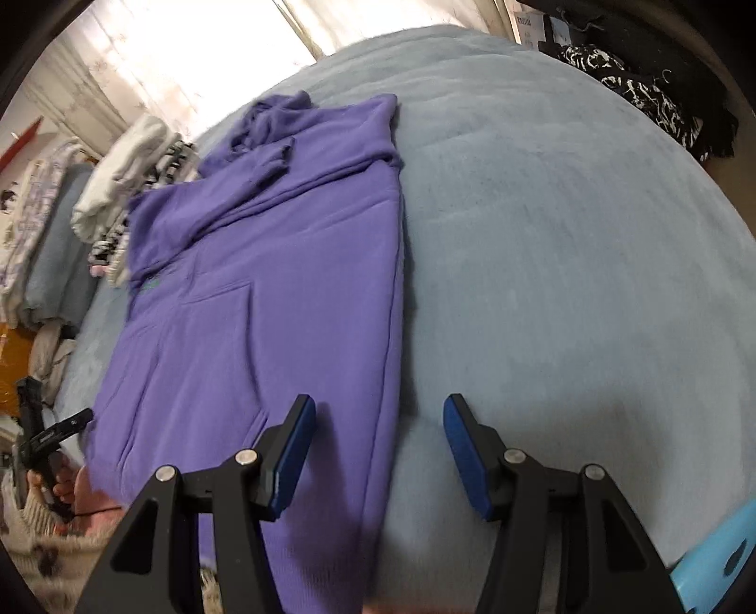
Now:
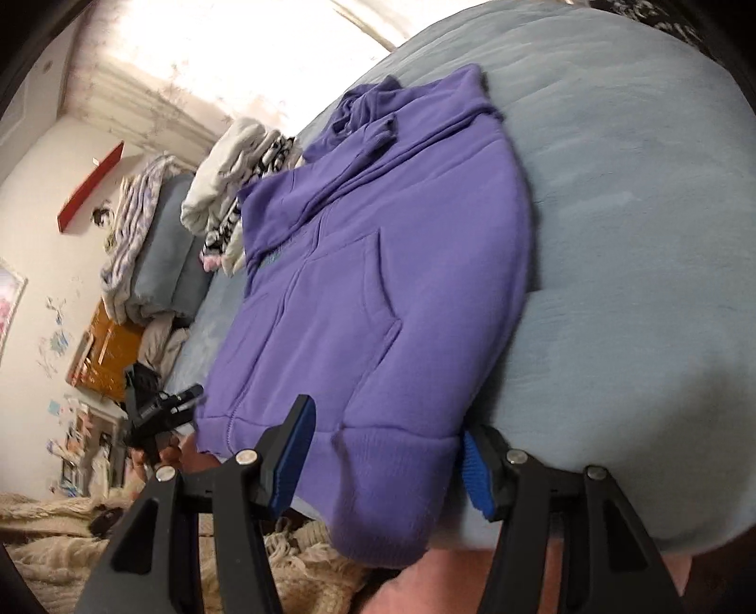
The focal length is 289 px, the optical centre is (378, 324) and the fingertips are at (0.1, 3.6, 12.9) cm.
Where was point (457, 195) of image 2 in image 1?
[331, 264]
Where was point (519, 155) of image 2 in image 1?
[407, 221]
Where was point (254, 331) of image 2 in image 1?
[134, 370]
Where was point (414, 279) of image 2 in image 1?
[281, 360]
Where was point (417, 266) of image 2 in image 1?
[285, 343]
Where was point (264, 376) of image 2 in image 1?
[145, 432]
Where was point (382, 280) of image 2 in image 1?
[249, 352]
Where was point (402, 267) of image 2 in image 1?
[271, 341]
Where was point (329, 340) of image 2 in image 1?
[201, 413]
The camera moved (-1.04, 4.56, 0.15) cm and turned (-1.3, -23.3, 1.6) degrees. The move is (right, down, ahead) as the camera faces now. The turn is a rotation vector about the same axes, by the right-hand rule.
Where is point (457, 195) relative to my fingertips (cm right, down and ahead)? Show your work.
Match in image 1: (331, 264)
Lens distortion: too large to triangulate
Depth by eye ≈ 18.3 cm
Right of the camera ≈ 5.6 cm
Down from the camera ≈ -9.1 cm
From the fingertips = (right, down, depth) − fingertips = (5.6, -9.1, 18.3) − (0.1, 3.6, 12.9) = (5.5, -12.7, 5.4) cm
Is that point where the fingertips would close? no
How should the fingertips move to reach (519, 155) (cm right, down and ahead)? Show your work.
Match in image 1: (407, 221)
Lens distortion: too large to triangulate
Depth by eye ≈ 16.9 cm
Right of the camera ≈ 10.5 cm
Down from the camera ≈ -12.6 cm
From the fingertips = (right, down, depth) − fingertips = (10.5, -12.6, 16.9) − (0.1, 3.6, 12.9) = (10.4, -16.2, 4.0) cm
Is that point where the fingertips would close? no
